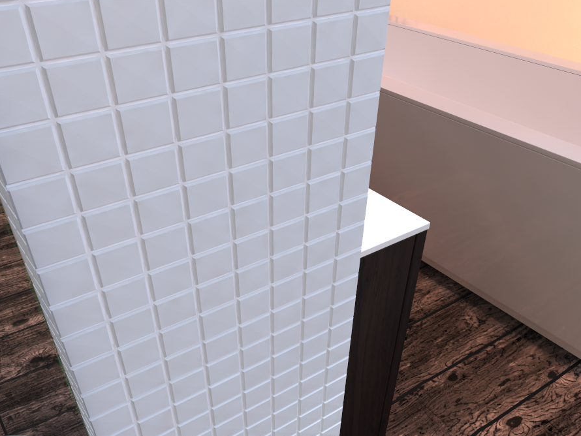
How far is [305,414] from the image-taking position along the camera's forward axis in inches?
15.3

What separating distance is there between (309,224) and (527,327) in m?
1.85

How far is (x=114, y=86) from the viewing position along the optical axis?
0.63ft

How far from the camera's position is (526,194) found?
5.31 ft

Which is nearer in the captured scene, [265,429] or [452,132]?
[265,429]

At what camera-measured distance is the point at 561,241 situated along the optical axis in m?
1.58

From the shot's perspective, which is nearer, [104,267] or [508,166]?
[104,267]

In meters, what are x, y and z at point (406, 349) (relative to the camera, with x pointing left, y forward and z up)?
(-0.37, 1.83, -0.42)

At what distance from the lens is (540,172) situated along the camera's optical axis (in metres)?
1.56

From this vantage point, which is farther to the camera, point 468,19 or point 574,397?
point 468,19

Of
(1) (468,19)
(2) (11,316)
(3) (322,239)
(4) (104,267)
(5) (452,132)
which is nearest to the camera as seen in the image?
(2) (11,316)

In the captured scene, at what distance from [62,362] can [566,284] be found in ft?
5.44

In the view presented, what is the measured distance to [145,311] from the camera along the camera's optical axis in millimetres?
249

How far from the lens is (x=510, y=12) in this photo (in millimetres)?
3951

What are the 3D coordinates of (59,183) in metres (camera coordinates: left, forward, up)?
(0.08, 0.19, 0.01)

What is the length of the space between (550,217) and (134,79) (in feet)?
5.19

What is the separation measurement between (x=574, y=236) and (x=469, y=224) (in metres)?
0.35

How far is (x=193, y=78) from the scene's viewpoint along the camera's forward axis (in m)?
0.21

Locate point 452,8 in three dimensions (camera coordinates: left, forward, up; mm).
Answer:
(-1182, 4314, 1529)

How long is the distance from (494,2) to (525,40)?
1.13 ft

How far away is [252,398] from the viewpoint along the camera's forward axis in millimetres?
338

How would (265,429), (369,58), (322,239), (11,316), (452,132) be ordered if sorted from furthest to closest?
(452,132)
(265,429)
(322,239)
(369,58)
(11,316)

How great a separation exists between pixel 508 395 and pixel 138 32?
1.74 metres
